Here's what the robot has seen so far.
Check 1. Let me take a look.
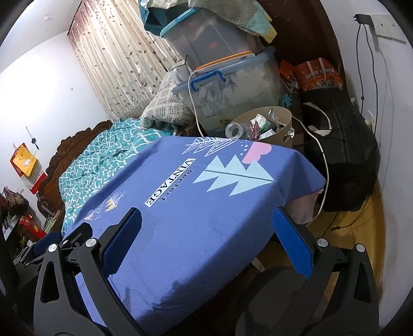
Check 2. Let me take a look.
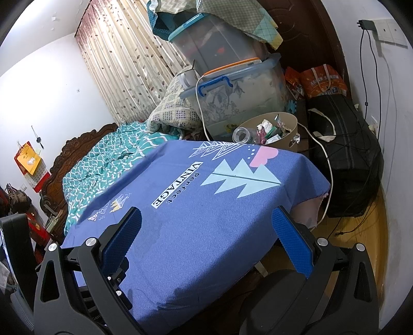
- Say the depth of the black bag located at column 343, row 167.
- 44.9 centimeters
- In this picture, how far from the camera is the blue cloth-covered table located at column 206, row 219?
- 25.9 centimeters
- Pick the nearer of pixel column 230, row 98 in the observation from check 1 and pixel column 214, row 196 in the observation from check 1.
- pixel column 214, row 196 in the observation from check 1
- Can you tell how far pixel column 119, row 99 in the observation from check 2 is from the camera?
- 197.6 centimeters
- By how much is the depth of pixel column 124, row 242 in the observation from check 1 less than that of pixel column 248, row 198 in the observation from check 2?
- 16.9 centimeters
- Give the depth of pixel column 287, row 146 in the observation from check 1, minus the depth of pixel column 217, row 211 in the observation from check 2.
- 15.2 centimeters
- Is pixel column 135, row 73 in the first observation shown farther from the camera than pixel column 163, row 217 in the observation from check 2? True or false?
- true
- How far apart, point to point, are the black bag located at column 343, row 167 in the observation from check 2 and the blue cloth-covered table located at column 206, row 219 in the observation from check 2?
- 57.2 centimeters
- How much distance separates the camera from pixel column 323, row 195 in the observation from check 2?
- 28.5 centimeters
